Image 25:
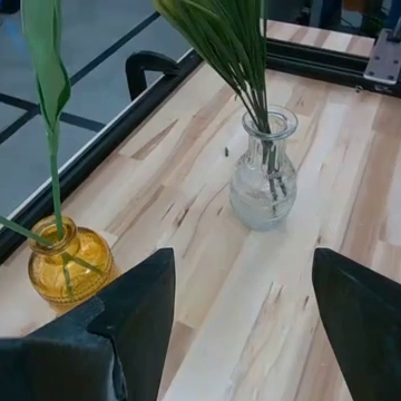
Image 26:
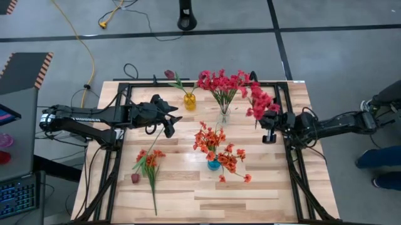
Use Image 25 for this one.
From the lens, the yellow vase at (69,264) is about 27.2cm away.
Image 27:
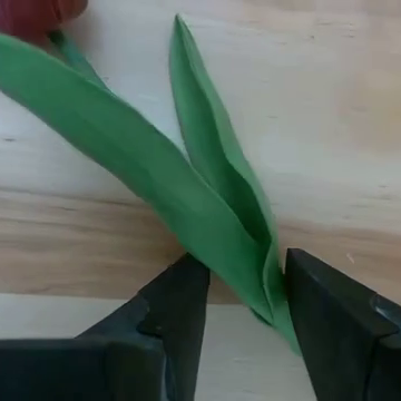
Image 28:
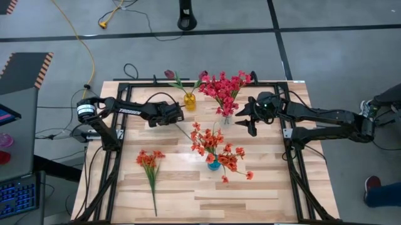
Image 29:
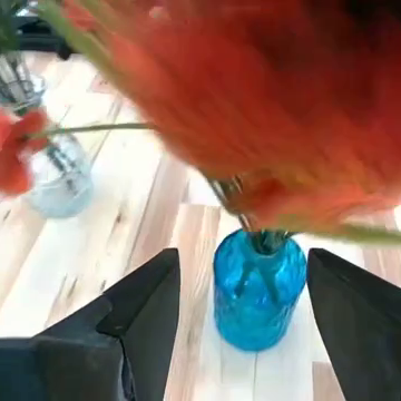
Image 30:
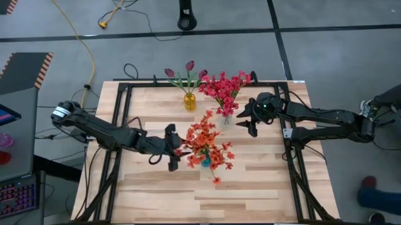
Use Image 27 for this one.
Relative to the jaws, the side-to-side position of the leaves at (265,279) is 0.6cm right.
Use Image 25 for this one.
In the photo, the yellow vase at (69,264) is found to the left of the gripper.
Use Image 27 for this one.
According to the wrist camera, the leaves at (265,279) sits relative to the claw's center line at 0.2cm down.
